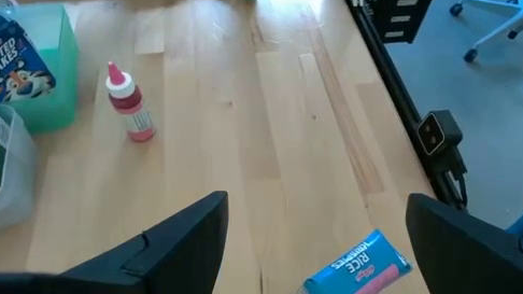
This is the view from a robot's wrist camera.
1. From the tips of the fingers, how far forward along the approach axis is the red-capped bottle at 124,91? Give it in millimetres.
283
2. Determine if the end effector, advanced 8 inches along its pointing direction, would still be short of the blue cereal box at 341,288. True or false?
False
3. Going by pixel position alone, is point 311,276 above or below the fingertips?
Below
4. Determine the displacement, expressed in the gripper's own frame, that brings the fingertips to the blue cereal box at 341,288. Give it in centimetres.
right by 3.0; down by 12.3; forward by 10.1
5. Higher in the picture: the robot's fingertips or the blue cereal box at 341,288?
The robot's fingertips
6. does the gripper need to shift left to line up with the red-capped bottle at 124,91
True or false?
True
